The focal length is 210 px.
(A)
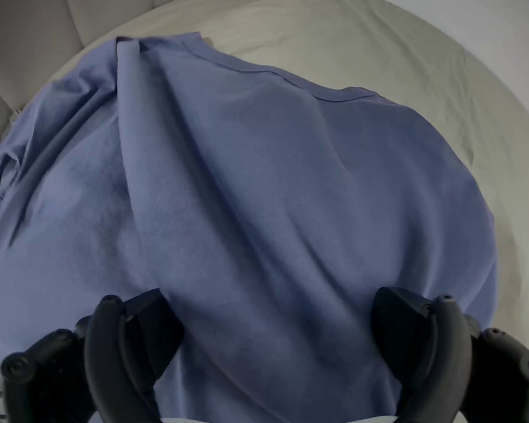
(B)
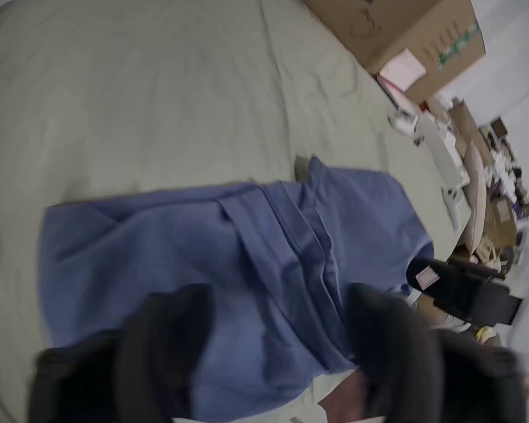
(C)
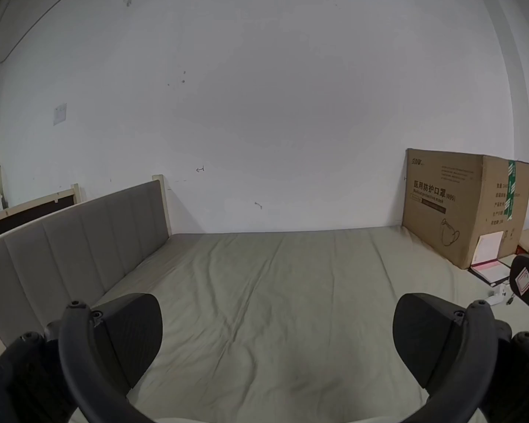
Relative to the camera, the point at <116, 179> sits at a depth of 122.2 cm.
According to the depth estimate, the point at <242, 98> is 104.6 cm from the camera.
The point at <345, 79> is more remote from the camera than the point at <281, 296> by 29.0 cm.
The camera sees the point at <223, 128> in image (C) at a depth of 110.0 cm.
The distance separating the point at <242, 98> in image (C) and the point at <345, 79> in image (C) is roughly 59.6 cm.
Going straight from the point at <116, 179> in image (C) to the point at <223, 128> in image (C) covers 84.0 cm.
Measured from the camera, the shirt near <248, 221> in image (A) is 13.2 cm away.
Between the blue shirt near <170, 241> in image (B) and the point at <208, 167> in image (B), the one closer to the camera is the blue shirt near <170, 241> in image (B).
